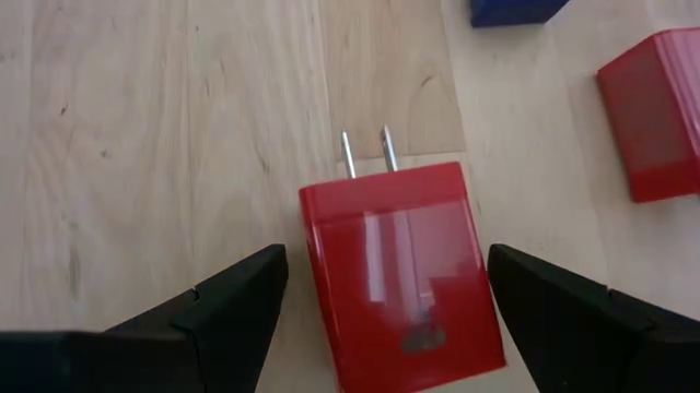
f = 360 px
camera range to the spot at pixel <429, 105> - 5.0 inches
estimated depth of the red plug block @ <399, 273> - 3.4 inches
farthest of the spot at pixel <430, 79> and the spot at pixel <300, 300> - the spot at pixel <430, 79>
